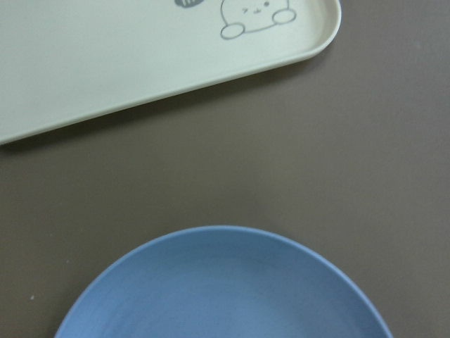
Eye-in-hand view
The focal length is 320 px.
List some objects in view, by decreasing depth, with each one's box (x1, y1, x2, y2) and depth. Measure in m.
- white rectangular tray: [0, 0, 341, 144], 0.261 m
- blue plate: [56, 226, 392, 338], 0.225 m

